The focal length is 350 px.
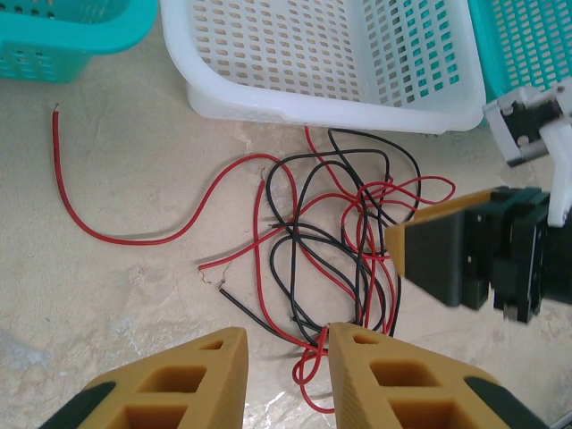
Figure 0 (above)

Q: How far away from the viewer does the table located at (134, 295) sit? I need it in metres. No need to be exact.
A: 0.24 m
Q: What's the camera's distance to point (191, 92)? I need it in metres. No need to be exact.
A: 0.26 m
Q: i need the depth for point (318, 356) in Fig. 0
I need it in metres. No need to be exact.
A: 0.28 m
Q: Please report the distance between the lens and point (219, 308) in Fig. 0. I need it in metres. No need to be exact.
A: 0.26 m
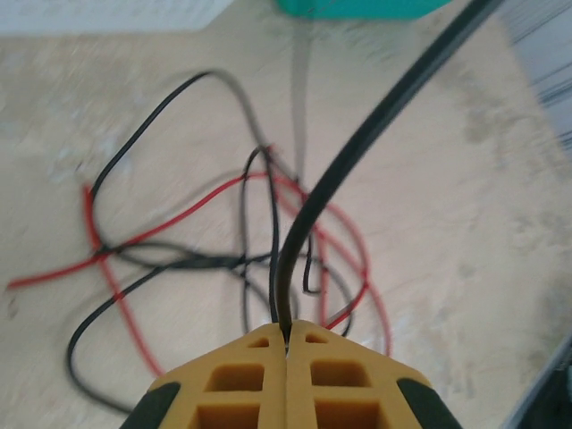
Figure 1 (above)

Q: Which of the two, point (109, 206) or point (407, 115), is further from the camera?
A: point (407, 115)
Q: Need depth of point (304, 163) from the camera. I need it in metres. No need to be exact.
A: 0.27 m
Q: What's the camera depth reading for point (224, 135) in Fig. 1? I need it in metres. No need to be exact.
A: 0.24 m
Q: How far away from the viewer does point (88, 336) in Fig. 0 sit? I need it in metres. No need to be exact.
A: 0.22 m
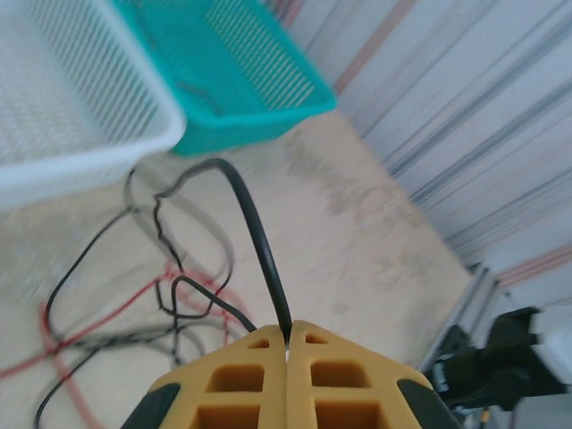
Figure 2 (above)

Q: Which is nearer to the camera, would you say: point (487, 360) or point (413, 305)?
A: point (487, 360)
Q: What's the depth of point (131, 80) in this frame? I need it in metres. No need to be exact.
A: 0.35 m
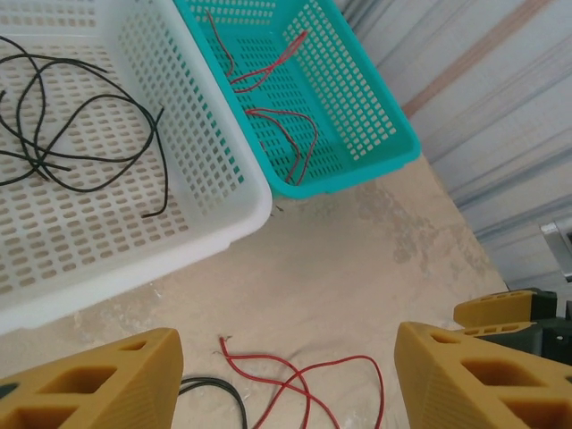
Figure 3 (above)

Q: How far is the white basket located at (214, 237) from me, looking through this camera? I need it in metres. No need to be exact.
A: 0.28 m
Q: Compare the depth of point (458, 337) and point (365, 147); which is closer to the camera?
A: point (458, 337)
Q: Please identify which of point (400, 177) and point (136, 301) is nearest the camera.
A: point (136, 301)
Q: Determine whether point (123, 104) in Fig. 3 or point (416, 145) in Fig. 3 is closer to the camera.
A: point (123, 104) in Fig. 3
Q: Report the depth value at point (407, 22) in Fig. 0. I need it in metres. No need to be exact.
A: 0.33 m
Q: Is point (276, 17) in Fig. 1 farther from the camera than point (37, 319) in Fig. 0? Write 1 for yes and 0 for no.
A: 1
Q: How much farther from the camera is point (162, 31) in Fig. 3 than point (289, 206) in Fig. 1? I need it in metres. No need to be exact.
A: 0.11 m
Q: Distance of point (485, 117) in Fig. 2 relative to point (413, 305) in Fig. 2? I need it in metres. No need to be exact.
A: 0.36 m
